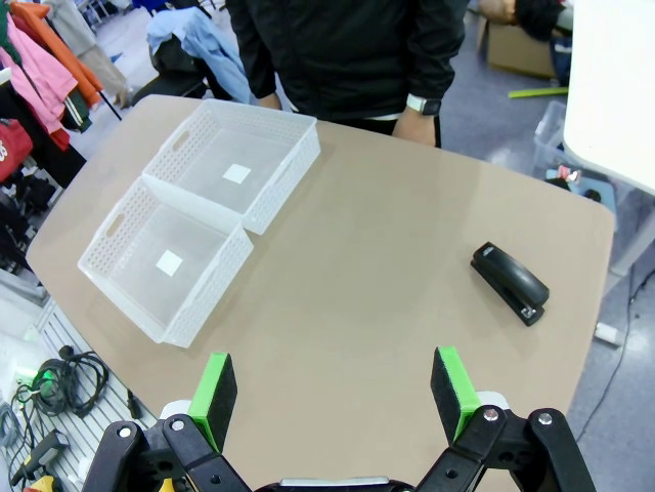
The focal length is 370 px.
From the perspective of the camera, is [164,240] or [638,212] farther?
[638,212]

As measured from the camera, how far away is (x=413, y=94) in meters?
0.638

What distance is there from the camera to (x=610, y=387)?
3.449ft

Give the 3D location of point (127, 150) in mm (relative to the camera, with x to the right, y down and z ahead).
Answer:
(-519, -267, 844)

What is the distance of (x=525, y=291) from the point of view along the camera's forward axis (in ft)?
1.300

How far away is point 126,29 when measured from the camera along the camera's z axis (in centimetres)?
368.3

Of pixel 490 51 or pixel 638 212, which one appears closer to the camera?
pixel 638 212

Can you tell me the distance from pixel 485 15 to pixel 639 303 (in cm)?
164.1

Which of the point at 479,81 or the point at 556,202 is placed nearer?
the point at 556,202

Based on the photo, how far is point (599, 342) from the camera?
3.749ft

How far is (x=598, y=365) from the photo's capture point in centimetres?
110.8

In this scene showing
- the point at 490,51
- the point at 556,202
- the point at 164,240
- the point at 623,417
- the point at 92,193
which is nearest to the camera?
the point at 556,202

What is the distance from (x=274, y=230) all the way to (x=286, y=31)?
1.204 ft

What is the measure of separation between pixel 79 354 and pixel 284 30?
0.855 metres

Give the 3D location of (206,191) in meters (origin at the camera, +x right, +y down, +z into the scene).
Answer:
(-0.232, -0.118, 0.680)

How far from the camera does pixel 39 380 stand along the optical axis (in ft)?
2.256

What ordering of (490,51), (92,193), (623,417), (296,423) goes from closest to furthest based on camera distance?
(296,423) < (92,193) < (623,417) < (490,51)

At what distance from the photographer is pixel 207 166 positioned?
0.713m

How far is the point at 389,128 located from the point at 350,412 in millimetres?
591

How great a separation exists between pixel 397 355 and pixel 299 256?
20.9 centimetres

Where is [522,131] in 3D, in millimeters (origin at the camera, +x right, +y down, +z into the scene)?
(1022, -637, 1700)

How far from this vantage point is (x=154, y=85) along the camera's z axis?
2029 mm

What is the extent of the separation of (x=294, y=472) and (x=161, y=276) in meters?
0.396
